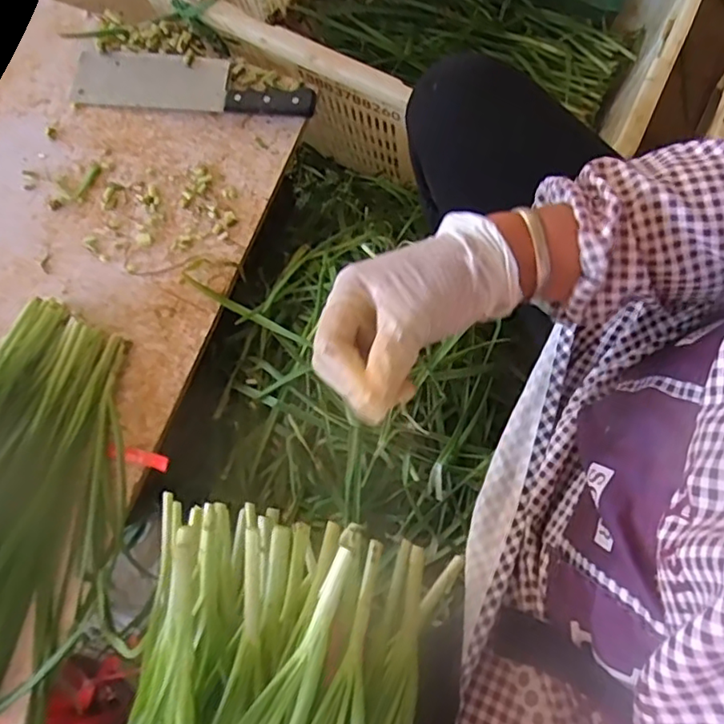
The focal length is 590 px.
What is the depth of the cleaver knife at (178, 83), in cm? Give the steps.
Edges: (74, 75), (316, 99)
True size across the line of sight ≈ 26.4 cm
Size in the image = √((316 - 74)² + (99 - 75)²) = 243 px
Depth = focal length · true size / size in the image = 590 · 26.4 / 243 = 64.1 cm
